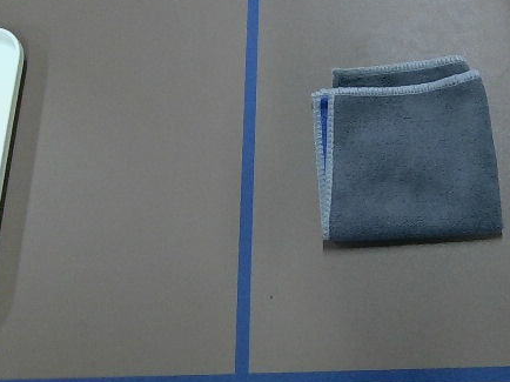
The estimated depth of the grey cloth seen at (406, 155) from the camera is 0.391m.
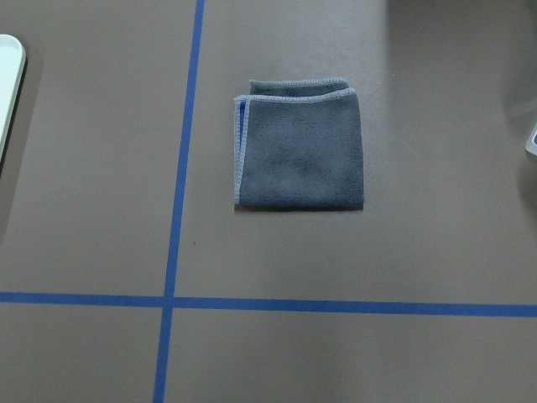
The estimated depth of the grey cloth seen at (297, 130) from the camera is 0.391m.
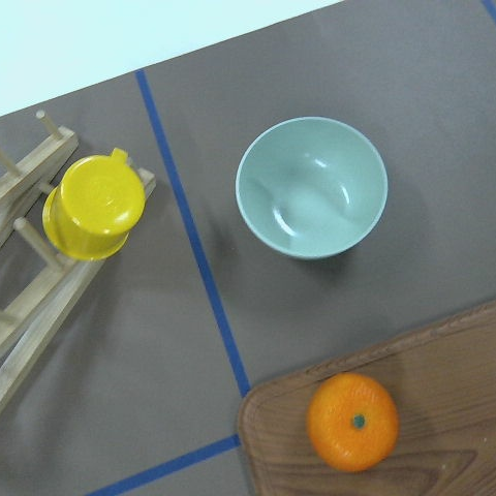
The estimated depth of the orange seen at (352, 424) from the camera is 0.356m.
